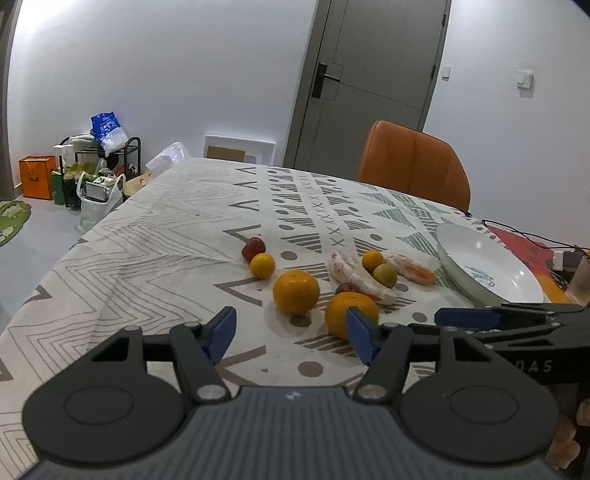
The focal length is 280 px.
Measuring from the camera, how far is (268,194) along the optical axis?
1.386 feet

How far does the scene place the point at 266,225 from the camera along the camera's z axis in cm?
32.6

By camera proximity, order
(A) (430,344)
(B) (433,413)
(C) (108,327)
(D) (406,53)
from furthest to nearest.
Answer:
(D) (406,53) → (C) (108,327) → (A) (430,344) → (B) (433,413)

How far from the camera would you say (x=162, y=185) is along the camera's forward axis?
1.272 ft

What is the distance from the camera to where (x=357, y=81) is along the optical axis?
1.459 meters

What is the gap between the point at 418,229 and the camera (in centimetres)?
42.8

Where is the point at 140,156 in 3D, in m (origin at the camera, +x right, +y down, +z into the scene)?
(-1.044, -0.617, 1.600)

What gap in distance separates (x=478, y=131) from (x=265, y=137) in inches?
49.71

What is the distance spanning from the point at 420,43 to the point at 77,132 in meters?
2.494

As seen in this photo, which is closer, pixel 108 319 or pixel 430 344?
pixel 430 344

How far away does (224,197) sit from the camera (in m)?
0.388

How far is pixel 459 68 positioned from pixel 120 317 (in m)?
1.894

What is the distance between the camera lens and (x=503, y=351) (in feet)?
0.321

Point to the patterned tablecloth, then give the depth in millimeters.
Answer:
(159, 236), 270 millimeters

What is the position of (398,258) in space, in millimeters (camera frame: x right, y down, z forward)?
(125, 14, 309)

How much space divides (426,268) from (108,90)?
2055mm

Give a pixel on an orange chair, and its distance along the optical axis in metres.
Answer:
(413, 166), 0.849 metres

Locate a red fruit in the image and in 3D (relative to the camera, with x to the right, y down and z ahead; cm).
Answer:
(253, 248), at (-3.8, 0.2, 26.6)

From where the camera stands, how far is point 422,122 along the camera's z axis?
5.248 ft

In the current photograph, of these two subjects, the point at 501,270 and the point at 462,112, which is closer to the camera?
the point at 501,270
